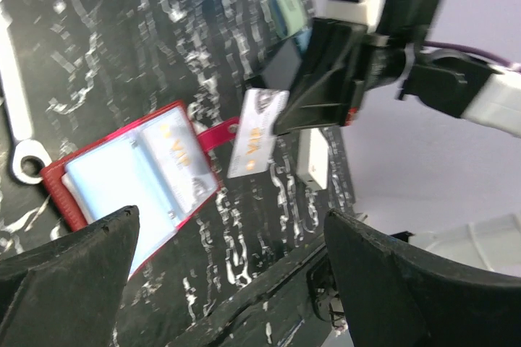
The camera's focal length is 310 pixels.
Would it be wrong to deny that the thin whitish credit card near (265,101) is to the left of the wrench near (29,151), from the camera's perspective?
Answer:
no
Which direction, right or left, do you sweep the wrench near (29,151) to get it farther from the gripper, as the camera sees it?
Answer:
left
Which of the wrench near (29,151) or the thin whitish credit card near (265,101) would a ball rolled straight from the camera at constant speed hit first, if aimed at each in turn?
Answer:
the wrench
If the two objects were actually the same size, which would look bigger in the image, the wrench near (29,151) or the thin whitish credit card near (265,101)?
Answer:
the wrench
